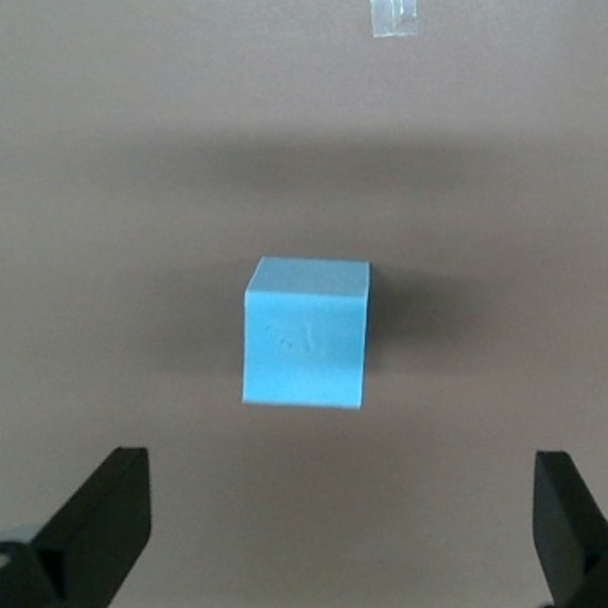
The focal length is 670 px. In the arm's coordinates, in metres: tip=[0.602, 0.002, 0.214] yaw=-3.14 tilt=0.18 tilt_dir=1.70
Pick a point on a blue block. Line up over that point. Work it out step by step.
Blue block: pixel (305, 305)
Spot straight below the gripper: (357, 226)
Gap right in the picture ≈ -0.025 m
Gap up in the picture ≈ -0.023 m
Picture right, in the arm's axes = (cos(yaw), sin(yaw)) = (cos(-3.14), sin(-3.14)) = (-1.000, -0.002)
Picture up, in the arm's axes = (-sin(yaw), cos(yaw)) = (0.002, -1.000)
Move = gap right × picture right + gap up × picture up = -0.025 × (-1.000, -0.002) + (-0.023) × (0.002, -1.000) = (0.025, 0.023) m
Goal = tip + move = (0.602, 0.002) + (0.025, 0.023) = (0.627, 0.025) m
Length of the move = √(0.025² + 0.023²) = 0.034 m
Lined up before moving (within 0.02 m)? 0.034 ≥ 0.02, so no
